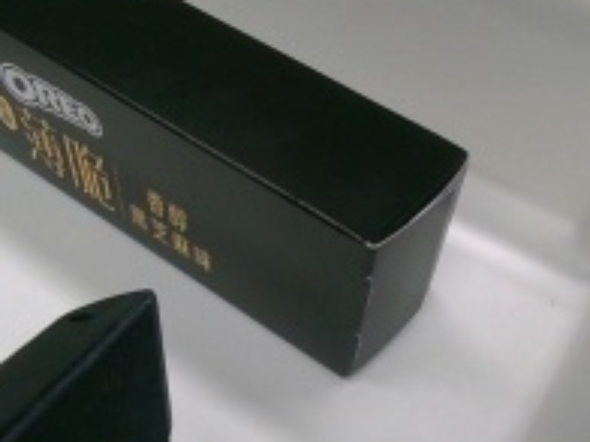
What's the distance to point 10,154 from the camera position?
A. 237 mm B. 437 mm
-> A
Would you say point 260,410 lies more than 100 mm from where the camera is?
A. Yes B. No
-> A
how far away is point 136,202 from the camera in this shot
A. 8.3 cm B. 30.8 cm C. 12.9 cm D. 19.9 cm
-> D
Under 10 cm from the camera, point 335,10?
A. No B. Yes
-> A
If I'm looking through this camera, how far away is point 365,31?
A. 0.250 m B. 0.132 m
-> A
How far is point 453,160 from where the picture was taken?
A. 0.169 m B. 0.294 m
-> A
